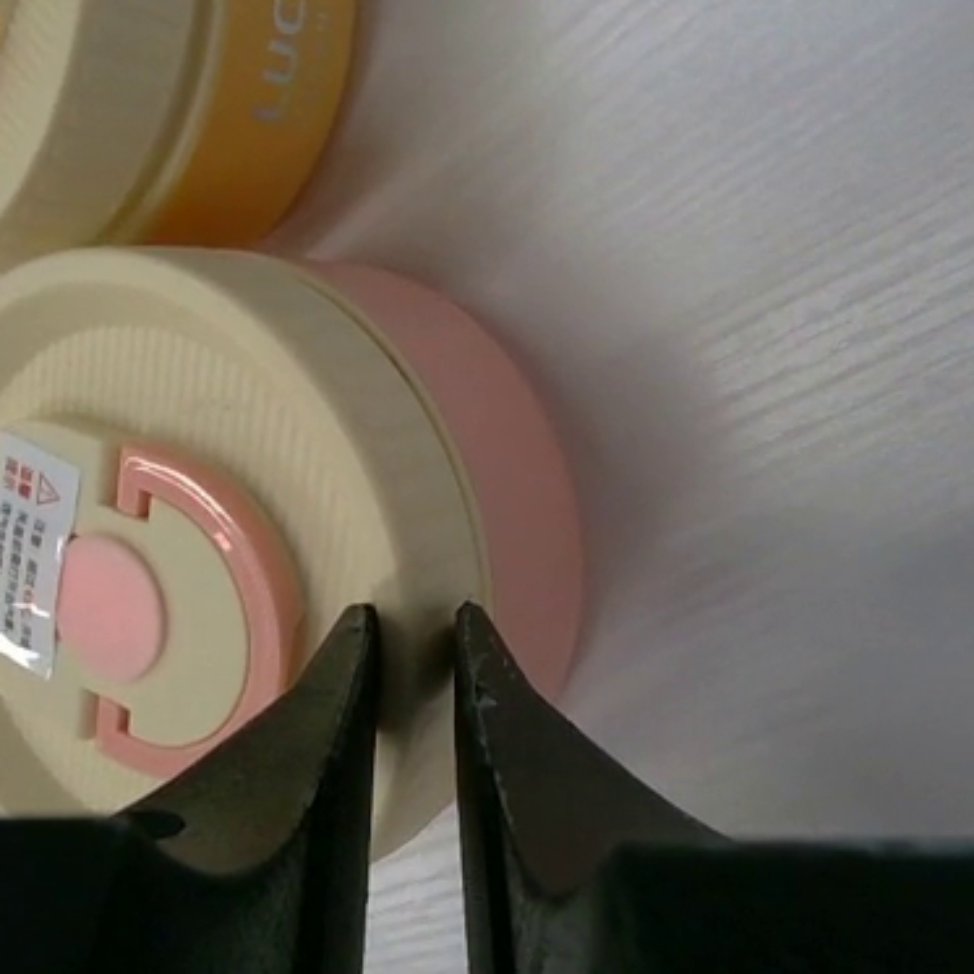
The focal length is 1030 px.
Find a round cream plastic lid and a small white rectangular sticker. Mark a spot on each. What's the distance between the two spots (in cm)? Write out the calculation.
Round cream plastic lid: pixel (207, 366), depth: about 15.5 cm
Small white rectangular sticker: pixel (32, 497), depth: about 17.3 cm
Offset in the image plane: about 3.9 cm
Depth offset = 17.3 - 15.5 = 1.8 cm
Total distance = sqrt(offset in the image plane^2 + depth offset^2) = sqrt(3.9^2 + 1.8^2) = 4.3 cm
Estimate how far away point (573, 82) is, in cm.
17.8
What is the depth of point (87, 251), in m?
0.159
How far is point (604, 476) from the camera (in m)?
0.186
